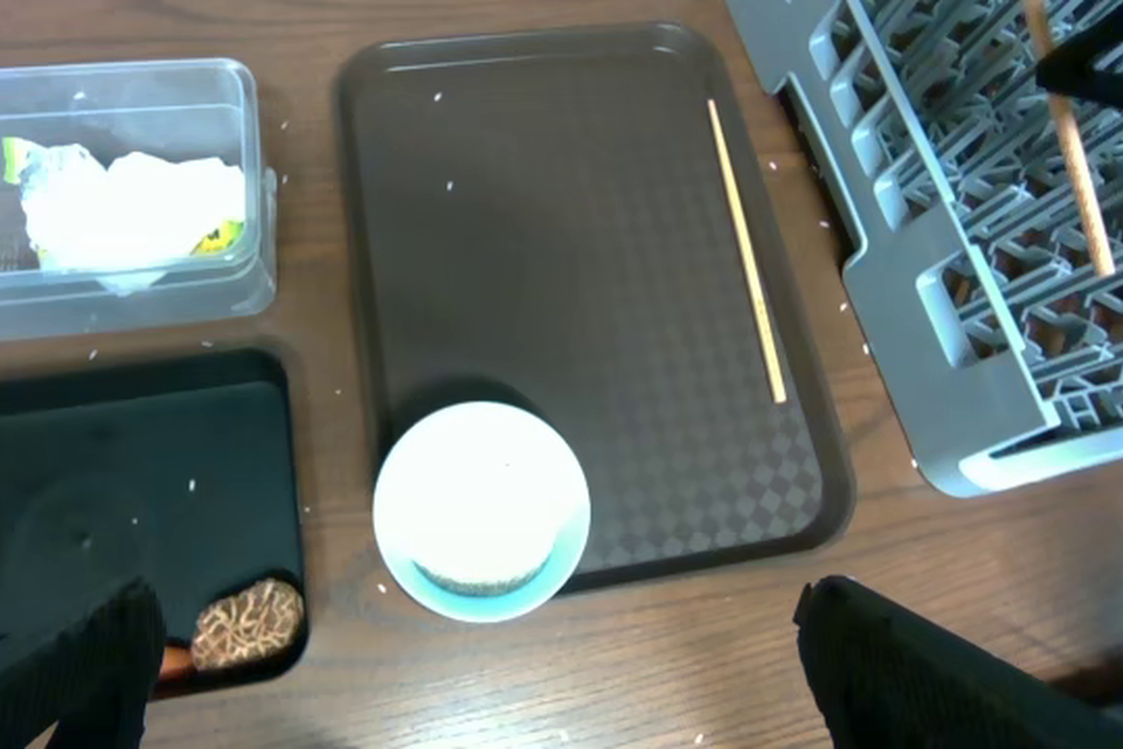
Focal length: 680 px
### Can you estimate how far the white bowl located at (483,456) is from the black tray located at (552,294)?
About 127mm, straight-line.

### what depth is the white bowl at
About 412mm from the camera.

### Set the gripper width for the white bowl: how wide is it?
119mm wide.

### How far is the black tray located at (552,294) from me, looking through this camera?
Looks like 466mm.

